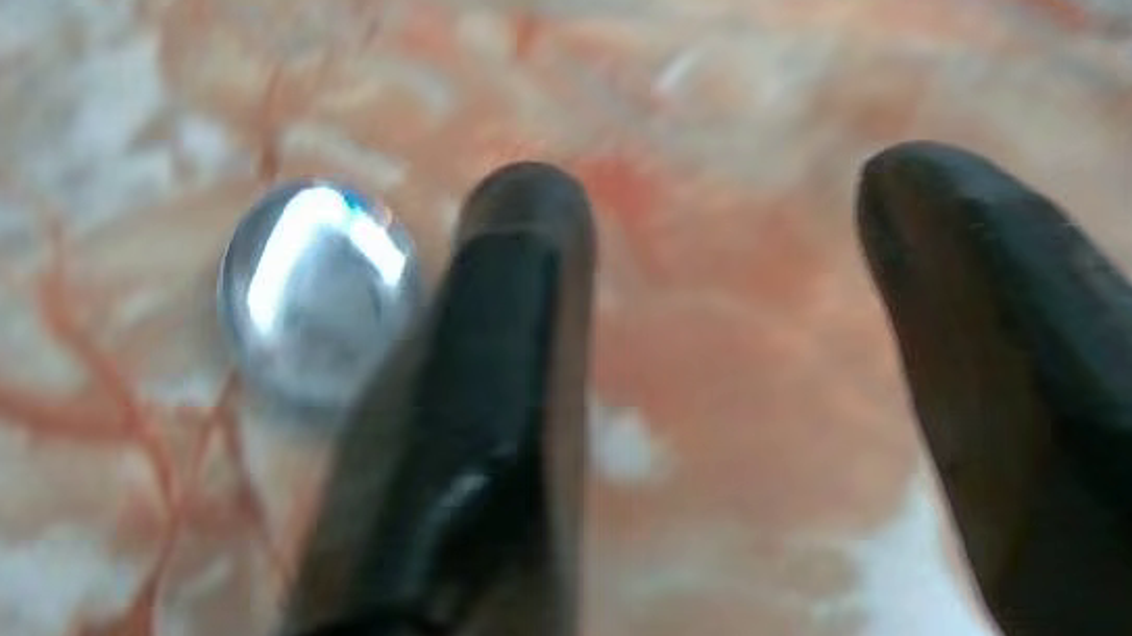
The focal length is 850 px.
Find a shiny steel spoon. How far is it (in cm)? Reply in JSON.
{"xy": [320, 297], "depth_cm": 17.3}
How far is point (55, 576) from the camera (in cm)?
14.3
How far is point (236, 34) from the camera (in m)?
0.263
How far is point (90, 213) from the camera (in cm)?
20.1
